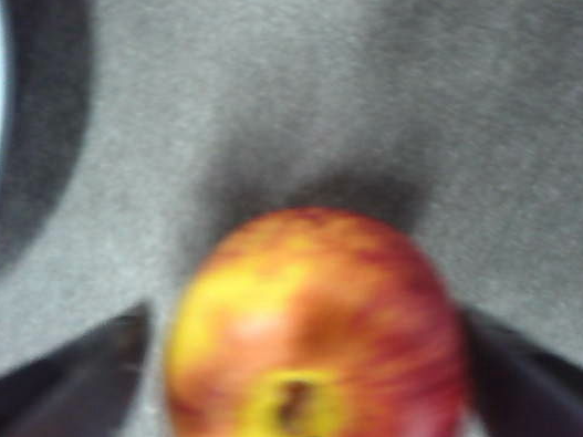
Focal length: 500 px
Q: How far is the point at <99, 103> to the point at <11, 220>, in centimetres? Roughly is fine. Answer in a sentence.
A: The distance of the point at <99, 103> from the point at <11, 220> is about 5 cm.
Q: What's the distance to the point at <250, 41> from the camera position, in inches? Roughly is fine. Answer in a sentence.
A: The depth of the point at <250, 41> is 6 in.
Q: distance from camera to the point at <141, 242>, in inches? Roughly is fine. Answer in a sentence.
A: The camera is separated from the point at <141, 242> by 6 in.
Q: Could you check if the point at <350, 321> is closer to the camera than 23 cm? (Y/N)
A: Y.
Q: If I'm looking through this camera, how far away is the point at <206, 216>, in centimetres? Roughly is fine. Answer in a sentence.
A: The estimated depth of the point at <206, 216> from the camera is 16 cm.
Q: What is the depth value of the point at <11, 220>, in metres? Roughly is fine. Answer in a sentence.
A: The point at <11, 220> appears at a camera distance of 0.16 m.
